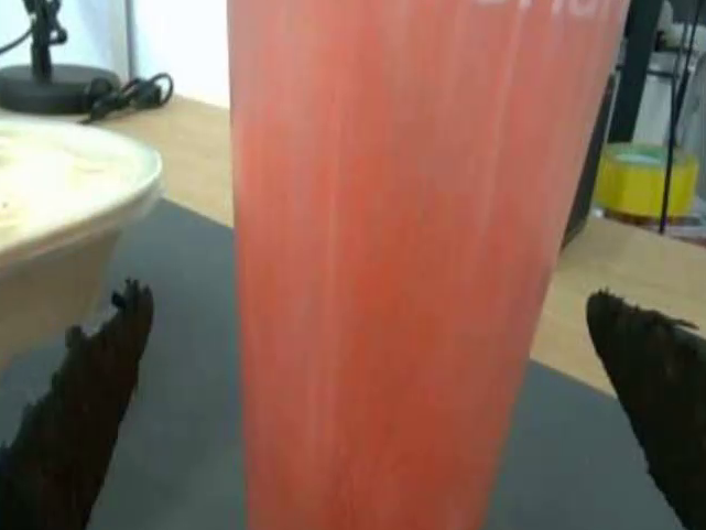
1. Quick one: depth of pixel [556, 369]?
29.5 centimeters.
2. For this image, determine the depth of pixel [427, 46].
7.4 centimeters.
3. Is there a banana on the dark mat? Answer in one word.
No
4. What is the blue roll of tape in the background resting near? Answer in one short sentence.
The roll in the background is yellow, not blue, and it is near a thin black upright rod or cable.
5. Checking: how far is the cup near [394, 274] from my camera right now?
8.5 centimeters.
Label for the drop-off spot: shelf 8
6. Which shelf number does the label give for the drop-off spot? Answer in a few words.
Shelf 8
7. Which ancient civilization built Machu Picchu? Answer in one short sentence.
The Inca built Machu Picchu.
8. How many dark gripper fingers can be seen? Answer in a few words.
Two gripper fingers
